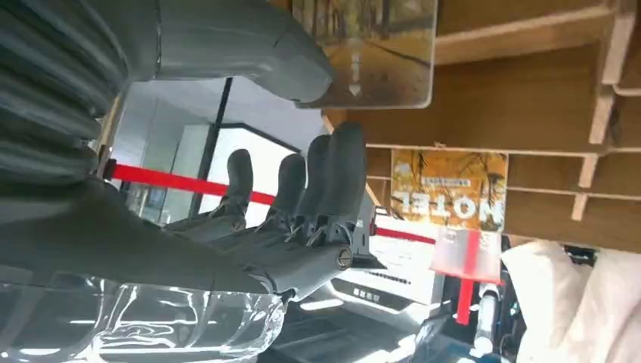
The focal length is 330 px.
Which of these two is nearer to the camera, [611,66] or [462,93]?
[611,66]

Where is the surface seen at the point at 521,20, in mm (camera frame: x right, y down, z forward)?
(55, -45, 89)

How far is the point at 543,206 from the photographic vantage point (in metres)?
0.156

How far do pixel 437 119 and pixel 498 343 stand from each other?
76.66 inches

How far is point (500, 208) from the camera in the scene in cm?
14.6

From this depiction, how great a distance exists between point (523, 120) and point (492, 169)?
28 millimetres

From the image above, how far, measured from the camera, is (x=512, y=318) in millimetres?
1683

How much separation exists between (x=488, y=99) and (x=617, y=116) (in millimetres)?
41

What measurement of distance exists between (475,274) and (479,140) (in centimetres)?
30.7

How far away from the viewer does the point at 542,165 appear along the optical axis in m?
0.139

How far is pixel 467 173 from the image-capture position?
0.152 meters

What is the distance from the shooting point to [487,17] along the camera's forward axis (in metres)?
0.095

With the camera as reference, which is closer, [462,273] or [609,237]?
[609,237]

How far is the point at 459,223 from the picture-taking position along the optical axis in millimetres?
157

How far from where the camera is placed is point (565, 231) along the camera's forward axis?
0.493ft

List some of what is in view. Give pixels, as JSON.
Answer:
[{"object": "yellow printed card", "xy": [379, 53]}]

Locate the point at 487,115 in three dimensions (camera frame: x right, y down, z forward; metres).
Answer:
(0.067, -0.028, 0.130)

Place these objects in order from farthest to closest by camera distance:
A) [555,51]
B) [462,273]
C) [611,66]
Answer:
1. [462,273]
2. [555,51]
3. [611,66]
